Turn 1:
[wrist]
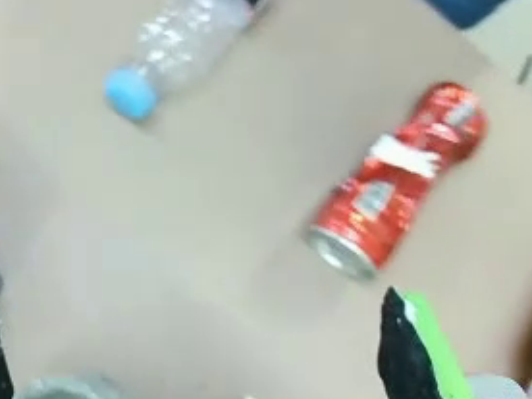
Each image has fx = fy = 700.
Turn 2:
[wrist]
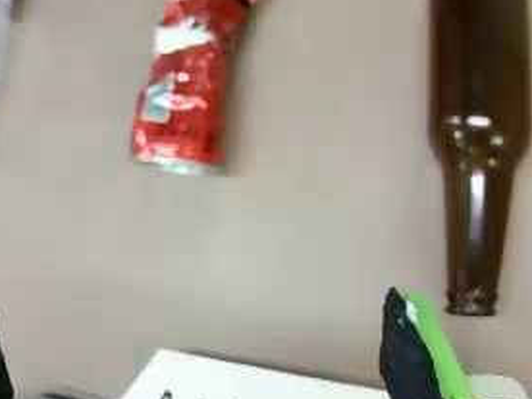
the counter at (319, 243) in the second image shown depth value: 15.2 in
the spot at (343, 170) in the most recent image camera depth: 15.3 in
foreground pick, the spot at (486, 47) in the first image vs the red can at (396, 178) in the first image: The red can at (396, 178) in the first image
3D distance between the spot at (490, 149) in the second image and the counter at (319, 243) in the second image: 4.3 in
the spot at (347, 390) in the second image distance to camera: 13.3 in
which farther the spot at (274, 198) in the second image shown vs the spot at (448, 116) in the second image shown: The spot at (274, 198) in the second image shown
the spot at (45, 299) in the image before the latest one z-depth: 16.1 in
